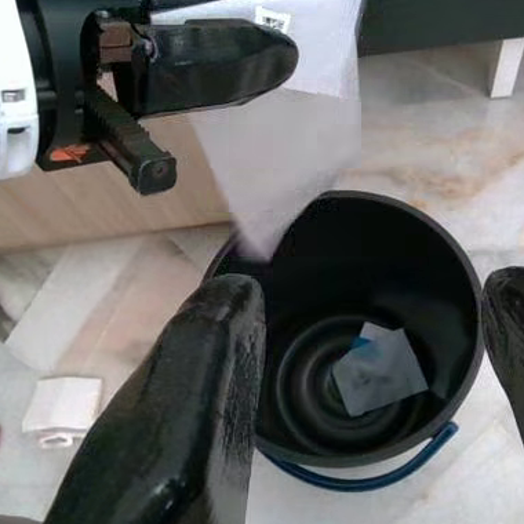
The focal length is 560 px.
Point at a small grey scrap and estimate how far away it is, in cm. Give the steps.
Pixel: (381, 368)
Opposite edges: (338, 388), (415, 357)
Apparent size = √((415 - 338)² + (388 - 357)²) = 83 px
Actual size ≈ 11.6 cm
Distance from the camera = focal length · actual size / apparent size = 560 · 11.6 / 83 = 78.3 cm
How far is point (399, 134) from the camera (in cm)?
97.0
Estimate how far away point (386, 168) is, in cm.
94.5
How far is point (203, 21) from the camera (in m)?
0.172
